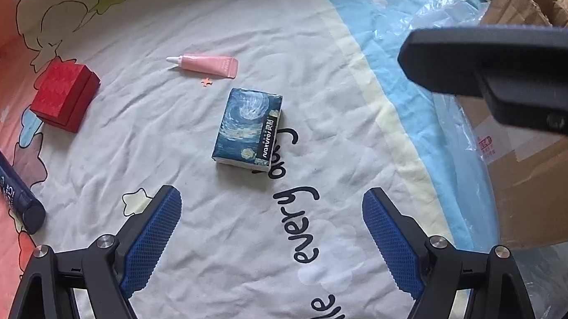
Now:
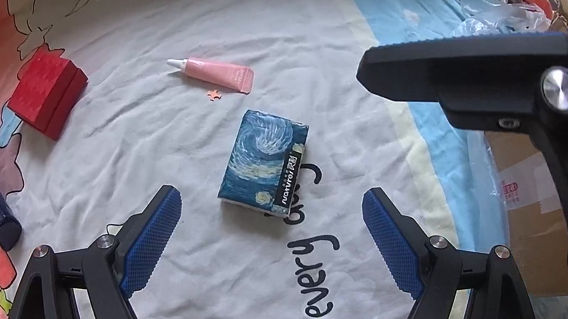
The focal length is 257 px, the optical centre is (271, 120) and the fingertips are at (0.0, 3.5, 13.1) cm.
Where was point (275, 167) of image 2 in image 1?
[255, 129]
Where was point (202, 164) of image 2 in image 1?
[199, 136]
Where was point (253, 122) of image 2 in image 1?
[237, 96]
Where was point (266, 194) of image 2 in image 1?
[250, 150]
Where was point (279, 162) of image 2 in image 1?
[258, 125]
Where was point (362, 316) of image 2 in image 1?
[347, 261]
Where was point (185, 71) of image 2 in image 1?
[181, 65]
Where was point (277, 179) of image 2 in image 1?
[258, 138]
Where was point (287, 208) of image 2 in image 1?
[267, 160]
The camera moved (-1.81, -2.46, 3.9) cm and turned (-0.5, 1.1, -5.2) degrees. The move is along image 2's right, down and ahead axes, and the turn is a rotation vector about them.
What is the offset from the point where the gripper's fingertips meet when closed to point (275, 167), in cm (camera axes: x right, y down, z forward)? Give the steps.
Same point in image 1: (255, 129)
Lens distortion: small
With the camera's turn undone = (255, 129) rotated by (0.5, -1.1, 5.2) degrees = (249, 125)
Shift in y = 125 − 167 = -42 px
Pixels from centre = 125 − 120 = 5 px
Depth = (focal length × move down − pixels from centre × move ahead) ÷ shift = (257 × (-2.46) − 5 × 3.9) ÷ (-42) = (-632.22 − 19.5) ÷ (-42) = -651.72 ÷ (-42) = 15.5 cm
Right of the camera = (x − centre x) × depth ÷ focal length = (275 − 271) × 15.5 ÷ 257 = 0.2 cm
Down from the camera = (y − centre y) × depth ÷ focal length = (167 − 120) × 15.5 ÷ 257 = 2.8 cm
From the fingertips = (right, down, depth) − fingertips = (0.2, 2.8, 15.5) − (0.0, 3.5, 13.1) = (0.2, -0.7, 2.4) cm
Between the fingers? no
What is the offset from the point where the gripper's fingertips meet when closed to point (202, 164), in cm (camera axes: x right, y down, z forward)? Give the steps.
Same point in image 1: (199, 136)
Lens distortion: small
With the camera's turn undone = (199, 136) rotated by (0.5, -1.1, 5.2) degrees = (193, 127)
Shift in y = 127 − 164 = -37 px
Pixels from centre = 127 − 120 = 7 px
Depth = (focal length × move down − pixels from centre × move ahead) ÷ shift = (257 × (-2.46) − 7 × 3.9) ÷ (-37) = (-632.22 − 27.3) ÷ (-37) = -659.52 ÷ (-37) = 17.8 cm
Right of the camera ≈ -5.0 cm
Down from the camera ≈ 3.1 cm
From the fingertips = (right, down, depth) − fingertips = (-5.0, 3.1, 17.8) − (0.0, 3.5, 13.1) = (-5.0, -0.4, 4.7) cm
Between the fingers? no
